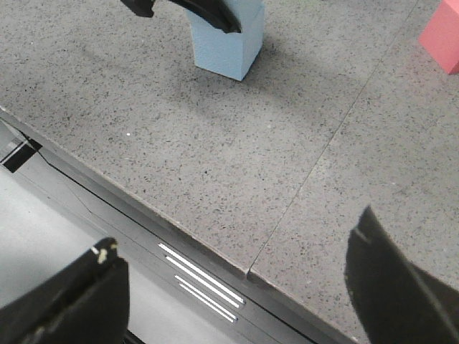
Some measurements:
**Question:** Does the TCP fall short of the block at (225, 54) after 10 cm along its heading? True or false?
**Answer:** true

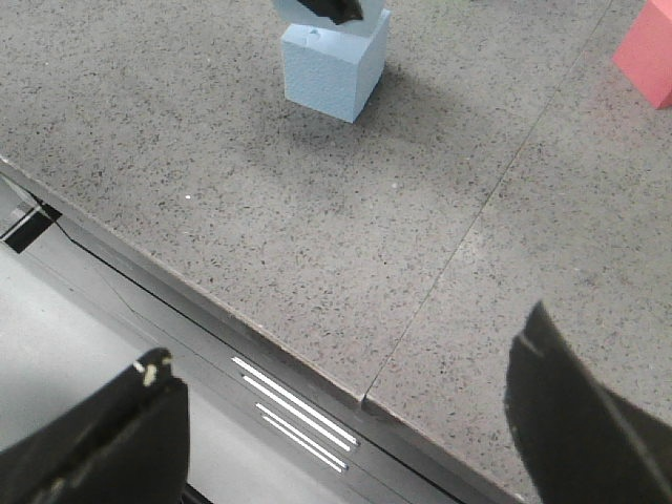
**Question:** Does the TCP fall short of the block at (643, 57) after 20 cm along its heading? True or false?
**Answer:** true

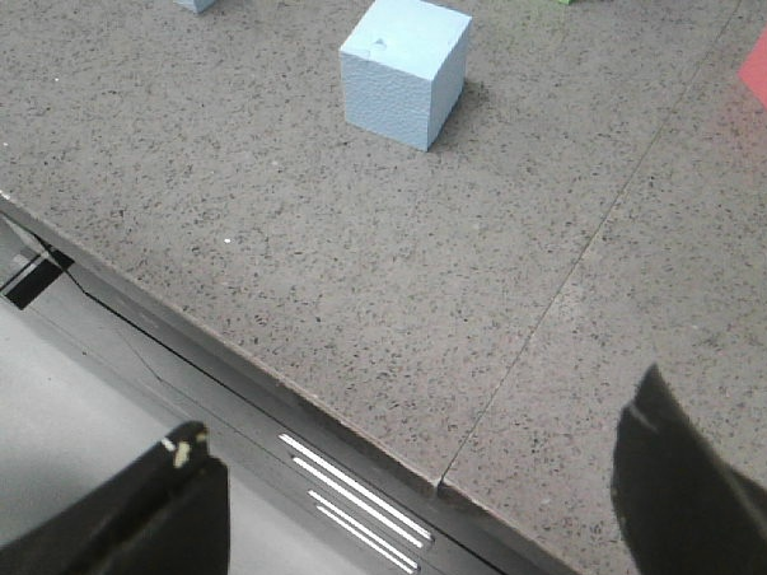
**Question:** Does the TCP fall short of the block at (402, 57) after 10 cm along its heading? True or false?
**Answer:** true

